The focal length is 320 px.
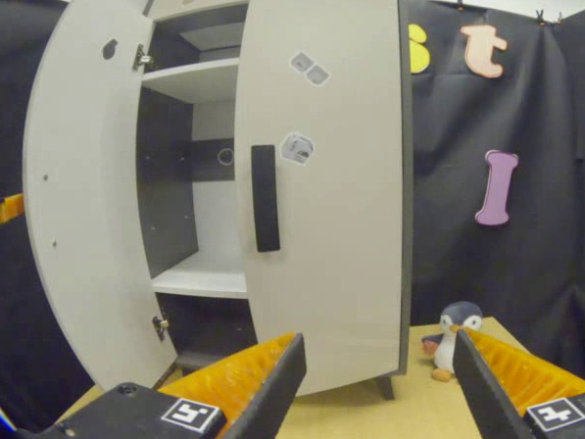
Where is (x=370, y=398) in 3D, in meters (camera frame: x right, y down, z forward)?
(0.155, 0.486, 0.618)

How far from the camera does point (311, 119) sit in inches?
17.95

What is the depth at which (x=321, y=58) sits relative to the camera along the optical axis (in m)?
0.437

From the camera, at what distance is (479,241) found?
0.948 meters

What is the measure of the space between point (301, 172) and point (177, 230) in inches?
15.87

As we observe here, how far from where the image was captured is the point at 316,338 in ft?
1.742

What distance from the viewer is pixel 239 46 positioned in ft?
2.338

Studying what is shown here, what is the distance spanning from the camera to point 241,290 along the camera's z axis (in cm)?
58.2

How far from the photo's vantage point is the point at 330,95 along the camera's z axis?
17.57 inches

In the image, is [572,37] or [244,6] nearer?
[244,6]

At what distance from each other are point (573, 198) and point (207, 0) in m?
1.334

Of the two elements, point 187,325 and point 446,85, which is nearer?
point 187,325

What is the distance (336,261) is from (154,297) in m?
0.387

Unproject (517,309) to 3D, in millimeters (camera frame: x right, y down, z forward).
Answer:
(857, 420, 949)

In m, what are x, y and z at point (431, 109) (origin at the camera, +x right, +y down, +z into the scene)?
(0.446, -0.423, 0.909)

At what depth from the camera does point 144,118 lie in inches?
21.57

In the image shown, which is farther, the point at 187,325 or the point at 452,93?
the point at 452,93

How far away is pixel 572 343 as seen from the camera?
82.9 cm

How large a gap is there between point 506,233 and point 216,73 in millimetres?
1052

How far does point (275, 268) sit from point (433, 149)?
2.388ft

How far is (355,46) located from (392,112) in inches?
5.58
